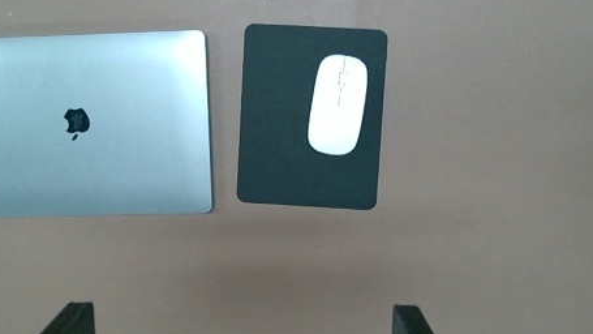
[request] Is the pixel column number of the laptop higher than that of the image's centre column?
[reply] no
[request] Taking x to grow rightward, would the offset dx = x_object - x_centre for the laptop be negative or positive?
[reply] negative
